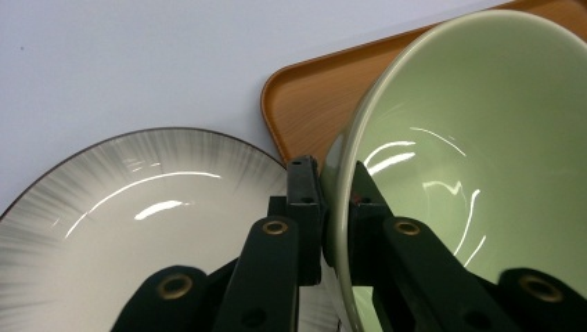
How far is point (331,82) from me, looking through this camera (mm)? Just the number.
237

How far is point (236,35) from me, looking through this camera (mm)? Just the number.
236

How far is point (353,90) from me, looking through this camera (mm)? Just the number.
239

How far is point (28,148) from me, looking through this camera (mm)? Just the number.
185

